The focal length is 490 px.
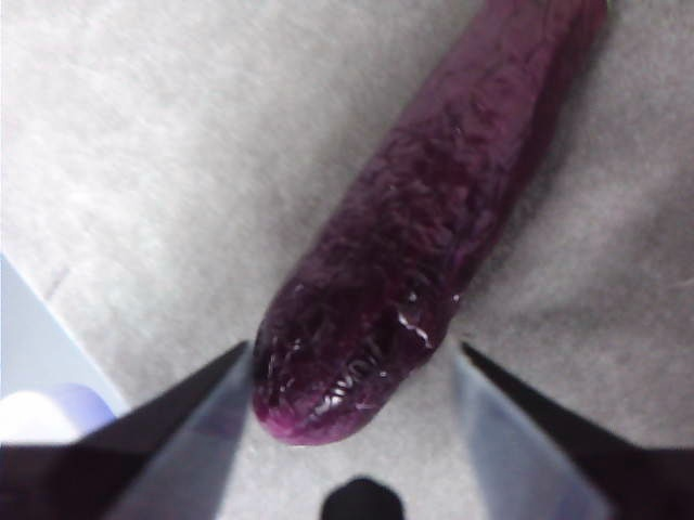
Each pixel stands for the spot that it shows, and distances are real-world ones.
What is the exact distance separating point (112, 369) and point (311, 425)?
10.8cm

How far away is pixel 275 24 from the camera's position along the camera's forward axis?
6.62 inches

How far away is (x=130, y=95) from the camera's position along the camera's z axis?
19.0cm

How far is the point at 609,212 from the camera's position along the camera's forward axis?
0.426 ft

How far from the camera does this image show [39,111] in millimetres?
208

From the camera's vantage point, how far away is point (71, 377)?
205mm

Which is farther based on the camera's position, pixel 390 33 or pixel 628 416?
pixel 390 33

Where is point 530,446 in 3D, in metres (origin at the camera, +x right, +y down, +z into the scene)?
(0.031, 0.034, 0.088)

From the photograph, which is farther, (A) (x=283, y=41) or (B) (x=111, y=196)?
(B) (x=111, y=196)

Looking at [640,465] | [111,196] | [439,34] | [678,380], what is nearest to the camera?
[640,465]

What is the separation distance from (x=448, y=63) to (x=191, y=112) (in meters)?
0.100

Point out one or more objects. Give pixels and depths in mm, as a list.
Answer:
- eggplant (423, 239): 115 mm
- grey counter (142, 163): 186 mm

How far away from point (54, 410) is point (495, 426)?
0.190 meters

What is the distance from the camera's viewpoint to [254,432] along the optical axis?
6.46 inches

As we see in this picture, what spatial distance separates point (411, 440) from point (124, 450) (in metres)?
0.094

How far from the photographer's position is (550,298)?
0.439 ft

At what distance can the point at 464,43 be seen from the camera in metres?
0.123

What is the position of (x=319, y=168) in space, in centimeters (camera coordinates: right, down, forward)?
(-1.2, -2.9, 15.9)
